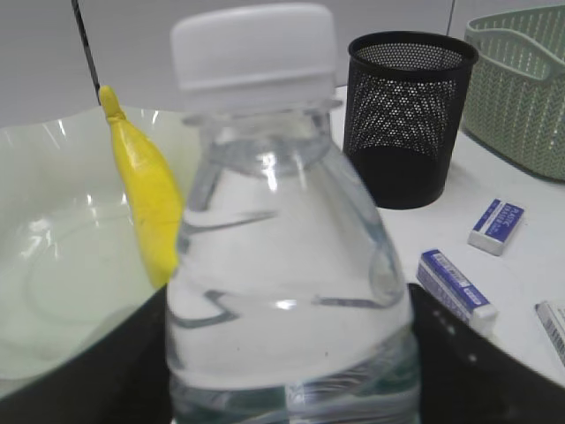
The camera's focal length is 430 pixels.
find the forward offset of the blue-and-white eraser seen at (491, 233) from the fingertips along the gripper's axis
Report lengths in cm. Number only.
14.4
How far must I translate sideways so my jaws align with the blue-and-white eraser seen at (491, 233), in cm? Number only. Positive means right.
12.4
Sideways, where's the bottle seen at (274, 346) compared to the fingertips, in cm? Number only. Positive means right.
-0.4
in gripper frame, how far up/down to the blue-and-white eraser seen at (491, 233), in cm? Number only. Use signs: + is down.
4.2
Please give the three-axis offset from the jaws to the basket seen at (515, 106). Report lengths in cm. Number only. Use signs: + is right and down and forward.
(16.9, -2.1, 23.1)
